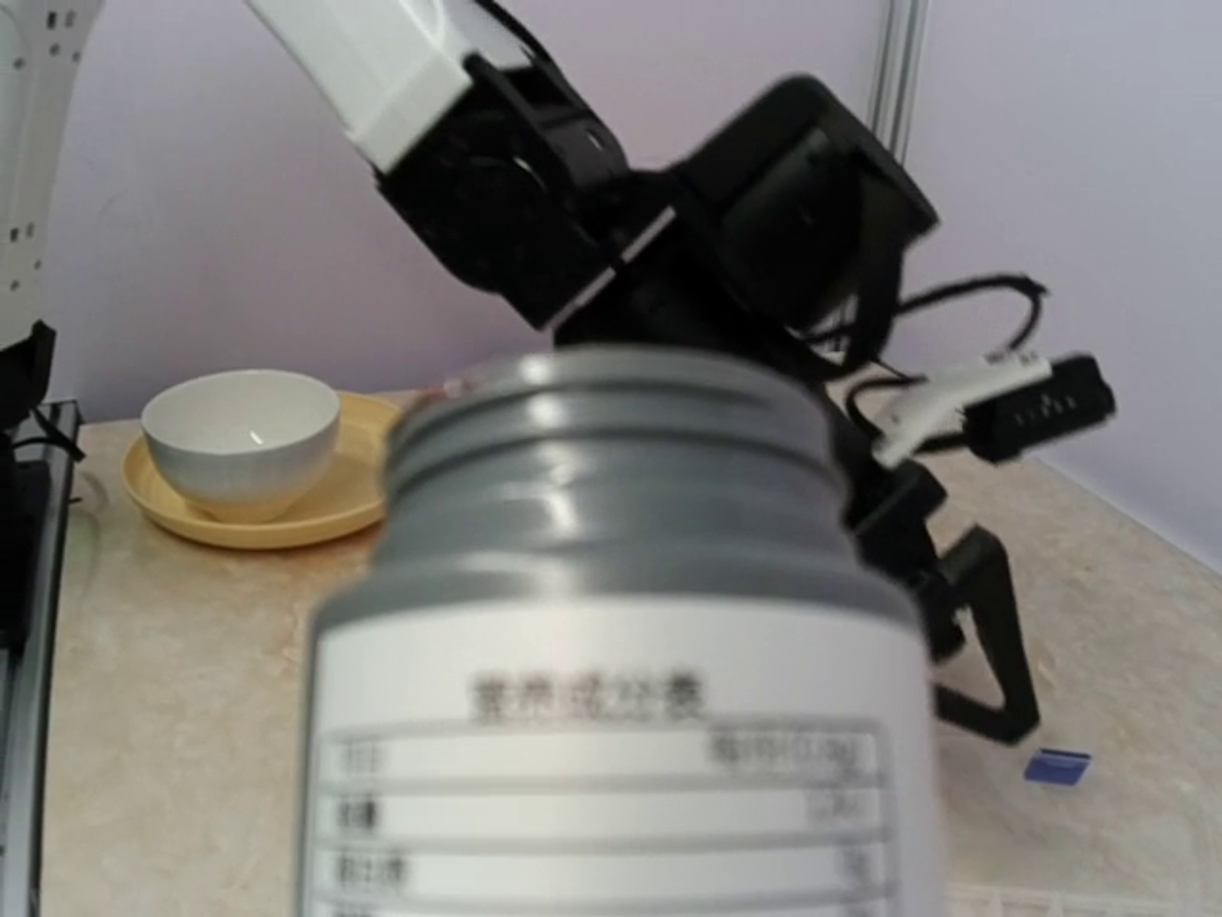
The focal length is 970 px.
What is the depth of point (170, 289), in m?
0.714
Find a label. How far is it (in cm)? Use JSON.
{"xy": [583, 755], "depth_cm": 5.4}
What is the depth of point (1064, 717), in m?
0.464
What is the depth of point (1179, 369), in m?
0.656
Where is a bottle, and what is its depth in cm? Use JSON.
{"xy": [617, 682], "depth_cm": 5.5}
